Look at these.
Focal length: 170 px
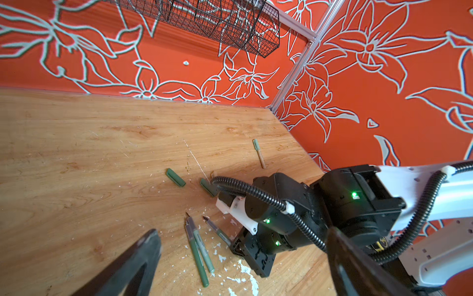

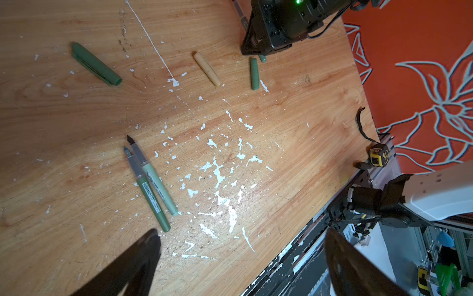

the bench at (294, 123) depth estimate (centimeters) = 37.5
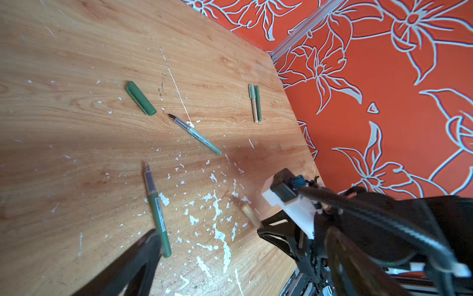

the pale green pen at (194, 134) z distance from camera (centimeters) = 31.7
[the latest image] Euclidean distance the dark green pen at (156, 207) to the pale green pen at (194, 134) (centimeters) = 13.7
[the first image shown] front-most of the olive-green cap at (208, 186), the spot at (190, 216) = spot at (190, 216)
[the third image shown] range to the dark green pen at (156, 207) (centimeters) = 22.5
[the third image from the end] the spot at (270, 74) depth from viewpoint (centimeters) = 83.6
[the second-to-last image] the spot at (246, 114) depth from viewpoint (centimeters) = 31.8
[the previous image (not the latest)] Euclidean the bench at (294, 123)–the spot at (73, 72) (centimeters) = 37.4
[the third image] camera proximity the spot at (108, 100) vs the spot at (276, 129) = spot at (108, 100)
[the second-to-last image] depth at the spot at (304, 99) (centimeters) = 39.8
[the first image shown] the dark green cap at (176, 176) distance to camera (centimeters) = 41.3
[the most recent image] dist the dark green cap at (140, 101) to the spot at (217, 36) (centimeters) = 37.2
